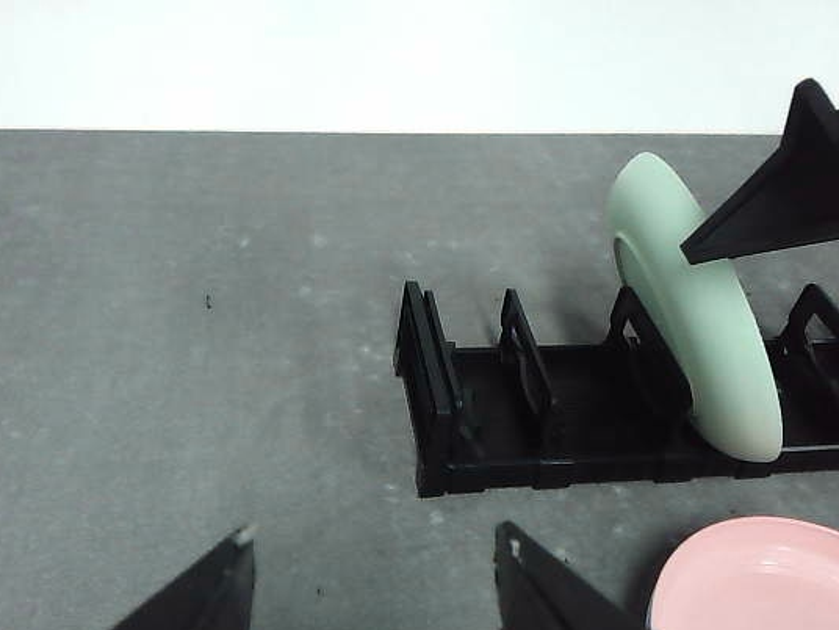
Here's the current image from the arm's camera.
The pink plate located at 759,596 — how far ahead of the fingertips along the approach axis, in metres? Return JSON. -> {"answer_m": 0.232}
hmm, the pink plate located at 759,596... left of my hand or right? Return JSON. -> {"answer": "right"}
